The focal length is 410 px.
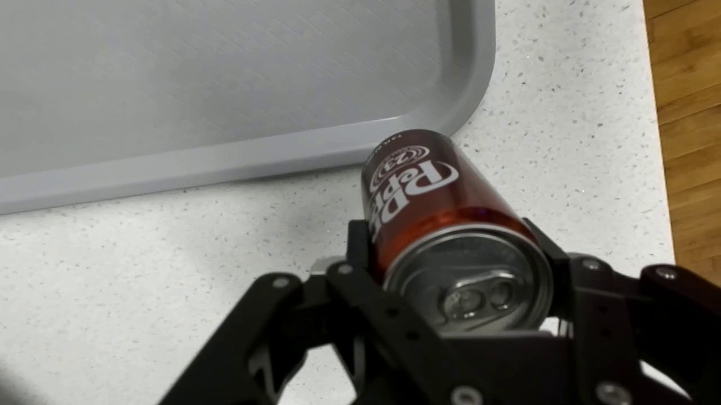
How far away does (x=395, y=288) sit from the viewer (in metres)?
0.130

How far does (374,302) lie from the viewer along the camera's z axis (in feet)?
0.323

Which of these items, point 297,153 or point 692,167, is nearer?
point 297,153

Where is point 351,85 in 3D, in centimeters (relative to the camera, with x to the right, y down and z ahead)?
(-0.7, -6.6, 23.9)

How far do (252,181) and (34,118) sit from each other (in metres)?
0.137

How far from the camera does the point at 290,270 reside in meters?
0.308

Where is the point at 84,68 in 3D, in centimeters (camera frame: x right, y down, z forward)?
(-16.3, -7.5, 23.9)

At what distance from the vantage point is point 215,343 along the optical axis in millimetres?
91

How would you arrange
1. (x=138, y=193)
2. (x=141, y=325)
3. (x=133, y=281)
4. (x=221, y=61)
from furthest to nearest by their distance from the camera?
(x=141, y=325) > (x=133, y=281) > (x=138, y=193) > (x=221, y=61)

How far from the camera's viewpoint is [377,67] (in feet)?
0.768

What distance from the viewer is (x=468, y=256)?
0.423 feet

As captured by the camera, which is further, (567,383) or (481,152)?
(481,152)

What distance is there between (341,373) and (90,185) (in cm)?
24.4

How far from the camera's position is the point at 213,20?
0.225 metres

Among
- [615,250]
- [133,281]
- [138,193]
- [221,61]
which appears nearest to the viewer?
[221,61]

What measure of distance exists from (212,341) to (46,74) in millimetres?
238

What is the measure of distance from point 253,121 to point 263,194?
0.170ft

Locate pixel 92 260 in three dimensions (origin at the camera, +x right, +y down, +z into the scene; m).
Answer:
(-0.204, 0.047, 0.308)

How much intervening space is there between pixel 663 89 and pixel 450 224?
4.094ft

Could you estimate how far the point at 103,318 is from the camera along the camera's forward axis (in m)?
0.336

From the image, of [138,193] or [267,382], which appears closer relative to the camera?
[267,382]

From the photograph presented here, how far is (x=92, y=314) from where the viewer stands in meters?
0.335

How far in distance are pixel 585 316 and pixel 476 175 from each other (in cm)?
7.6
